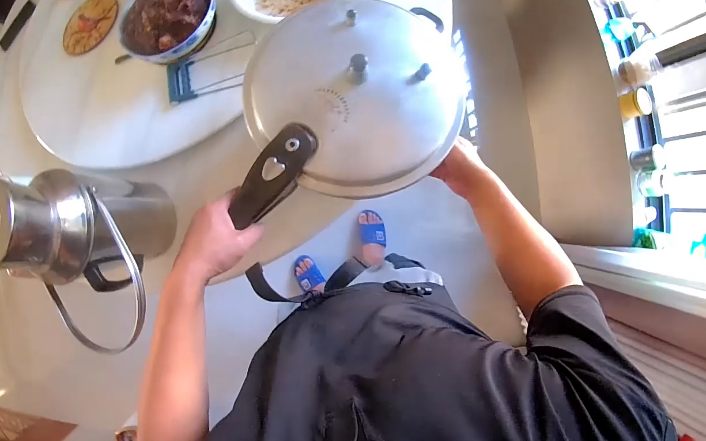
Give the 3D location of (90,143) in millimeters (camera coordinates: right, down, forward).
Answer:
(-548, -169, 581)

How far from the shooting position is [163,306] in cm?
35.0

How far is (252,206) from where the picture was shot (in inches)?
16.19

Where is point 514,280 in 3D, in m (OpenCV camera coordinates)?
(0.213, 0.077, 0.429)

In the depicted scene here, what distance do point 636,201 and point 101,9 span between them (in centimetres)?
155.8

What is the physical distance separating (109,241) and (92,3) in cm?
62.6

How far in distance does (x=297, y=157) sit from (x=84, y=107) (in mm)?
568

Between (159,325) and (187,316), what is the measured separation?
0.134 ft

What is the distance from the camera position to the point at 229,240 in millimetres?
385

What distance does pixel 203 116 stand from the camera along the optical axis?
1.935 feet

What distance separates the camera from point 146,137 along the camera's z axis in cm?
58.1

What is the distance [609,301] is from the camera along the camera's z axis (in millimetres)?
738

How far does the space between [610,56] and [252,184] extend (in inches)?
47.54

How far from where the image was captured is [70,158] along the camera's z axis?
23.14 inches

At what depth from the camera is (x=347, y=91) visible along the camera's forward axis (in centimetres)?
40.0

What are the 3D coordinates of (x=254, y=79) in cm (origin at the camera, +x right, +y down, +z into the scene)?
(-12.4, -18.0, 41.2)

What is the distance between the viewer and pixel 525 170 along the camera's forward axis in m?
1.536

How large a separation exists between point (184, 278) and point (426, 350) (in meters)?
0.263
